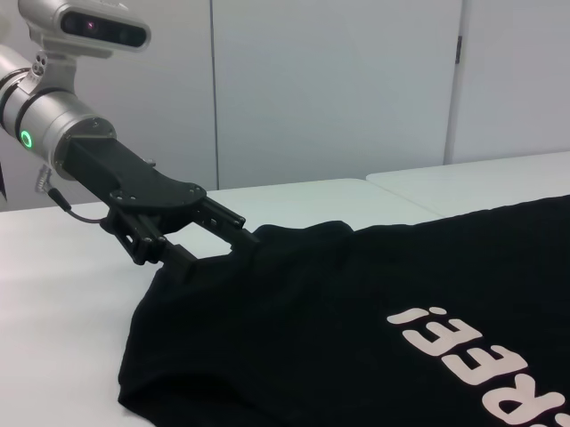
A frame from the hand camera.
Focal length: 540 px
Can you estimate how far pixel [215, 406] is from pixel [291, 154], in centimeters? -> Around 59 cm.
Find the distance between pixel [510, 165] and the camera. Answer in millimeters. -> Somewhere near 951 mm.
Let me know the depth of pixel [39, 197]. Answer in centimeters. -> Somewhere near 81 cm.
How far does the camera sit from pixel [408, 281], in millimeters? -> It's roughly 492 mm from the lens.
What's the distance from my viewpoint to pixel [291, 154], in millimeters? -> Maybe 874 mm.
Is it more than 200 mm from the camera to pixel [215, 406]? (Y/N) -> Y.
